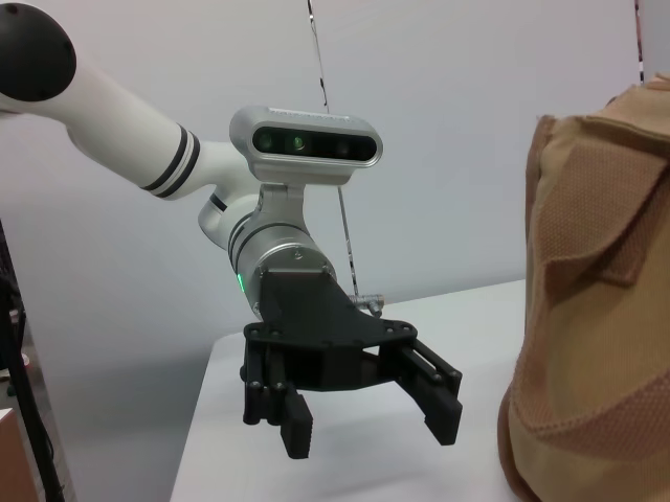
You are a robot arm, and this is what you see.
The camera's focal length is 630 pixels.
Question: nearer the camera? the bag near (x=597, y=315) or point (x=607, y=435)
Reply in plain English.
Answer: Closer: point (x=607, y=435)

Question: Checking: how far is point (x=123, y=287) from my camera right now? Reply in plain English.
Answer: Its depth is about 82.4 cm.

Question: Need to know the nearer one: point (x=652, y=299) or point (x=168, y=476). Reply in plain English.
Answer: It looks like point (x=652, y=299) is nearer.

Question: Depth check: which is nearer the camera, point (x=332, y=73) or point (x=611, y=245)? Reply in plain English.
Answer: Closer: point (x=611, y=245)

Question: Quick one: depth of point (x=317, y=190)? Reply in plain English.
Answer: It's roughly 81.6 cm from the lens.

